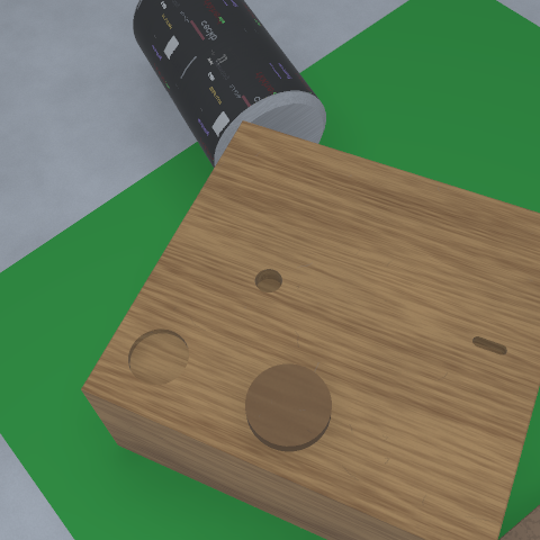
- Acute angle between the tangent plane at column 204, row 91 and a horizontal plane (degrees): 46°
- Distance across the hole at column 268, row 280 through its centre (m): 0.011 metres
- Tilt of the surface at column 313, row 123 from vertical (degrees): 0°
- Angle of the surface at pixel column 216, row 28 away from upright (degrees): 87°
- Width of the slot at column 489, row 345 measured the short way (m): 0.004 metres
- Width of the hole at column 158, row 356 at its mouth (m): 0.024 metres
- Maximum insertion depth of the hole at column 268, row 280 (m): 0.008 metres
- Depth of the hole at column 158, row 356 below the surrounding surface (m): 0.004 metres
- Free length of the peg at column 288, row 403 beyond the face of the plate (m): 0.006 metres
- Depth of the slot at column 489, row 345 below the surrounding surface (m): 0.005 metres
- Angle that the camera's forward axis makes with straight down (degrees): 31°
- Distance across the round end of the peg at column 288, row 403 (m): 0.032 metres
